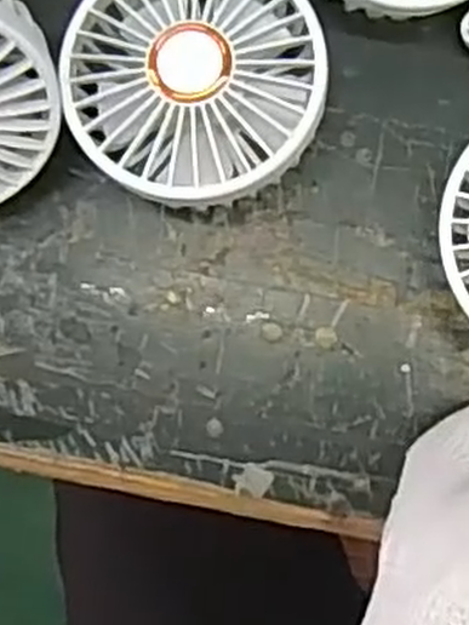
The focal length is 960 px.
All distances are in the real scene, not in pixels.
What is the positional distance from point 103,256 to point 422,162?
120mm

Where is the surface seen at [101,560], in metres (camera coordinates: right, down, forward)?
(-0.061, 0.113, 0.473)

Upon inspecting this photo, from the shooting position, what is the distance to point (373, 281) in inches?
13.29

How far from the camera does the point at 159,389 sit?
0.34 metres

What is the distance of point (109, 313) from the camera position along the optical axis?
34.8cm

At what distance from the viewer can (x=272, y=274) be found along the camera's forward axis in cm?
34.1

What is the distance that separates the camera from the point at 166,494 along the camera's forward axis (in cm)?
34.1

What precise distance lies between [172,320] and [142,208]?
0.137ft

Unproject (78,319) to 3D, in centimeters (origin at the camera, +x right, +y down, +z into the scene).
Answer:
(-5.5, 0.2, 34.8)

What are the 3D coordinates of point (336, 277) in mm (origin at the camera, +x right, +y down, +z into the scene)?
(36, -12, 339)

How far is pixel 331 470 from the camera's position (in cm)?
33.5

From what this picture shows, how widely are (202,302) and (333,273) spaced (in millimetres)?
47

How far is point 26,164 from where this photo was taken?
12.83 inches

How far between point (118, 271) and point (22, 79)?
7.9 cm

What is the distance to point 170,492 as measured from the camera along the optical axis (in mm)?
340

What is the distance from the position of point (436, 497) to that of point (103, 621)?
0.800 ft

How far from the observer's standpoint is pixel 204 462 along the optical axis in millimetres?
341

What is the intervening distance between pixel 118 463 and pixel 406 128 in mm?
156
